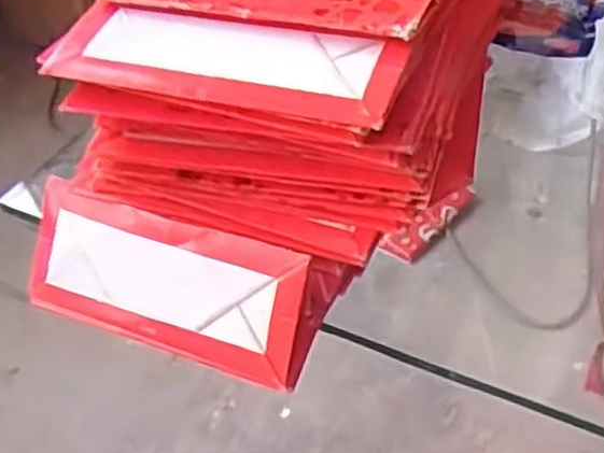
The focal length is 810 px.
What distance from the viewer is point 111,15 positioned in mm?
463

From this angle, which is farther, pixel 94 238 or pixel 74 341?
pixel 74 341

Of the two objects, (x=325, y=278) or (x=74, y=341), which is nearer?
(x=325, y=278)

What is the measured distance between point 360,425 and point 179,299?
0.511 meters

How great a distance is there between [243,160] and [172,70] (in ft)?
0.195

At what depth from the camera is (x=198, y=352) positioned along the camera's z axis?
1.560 feet

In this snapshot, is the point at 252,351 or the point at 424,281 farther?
the point at 424,281

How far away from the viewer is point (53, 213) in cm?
52.8

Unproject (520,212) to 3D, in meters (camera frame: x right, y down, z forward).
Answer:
(0.301, -0.019, 1.091)

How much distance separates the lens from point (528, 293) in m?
1.048

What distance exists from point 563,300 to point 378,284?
0.809 ft

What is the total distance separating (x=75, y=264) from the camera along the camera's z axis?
520 millimetres

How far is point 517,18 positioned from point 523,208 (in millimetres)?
528

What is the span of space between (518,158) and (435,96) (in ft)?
2.418

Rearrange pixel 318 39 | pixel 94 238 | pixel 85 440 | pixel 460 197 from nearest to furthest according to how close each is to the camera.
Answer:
pixel 318 39, pixel 94 238, pixel 85 440, pixel 460 197

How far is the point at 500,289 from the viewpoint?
105.5 centimetres

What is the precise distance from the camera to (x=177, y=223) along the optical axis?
47.8 cm

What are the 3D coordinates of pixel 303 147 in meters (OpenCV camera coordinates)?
(0.002, -0.041, 0.428)

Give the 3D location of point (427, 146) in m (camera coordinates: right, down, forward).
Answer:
(0.066, -0.041, 0.415)

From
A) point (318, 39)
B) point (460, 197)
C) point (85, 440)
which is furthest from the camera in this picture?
point (460, 197)

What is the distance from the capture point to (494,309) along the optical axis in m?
1.043

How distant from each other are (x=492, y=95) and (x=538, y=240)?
0.262 m

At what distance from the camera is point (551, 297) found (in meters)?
1.044
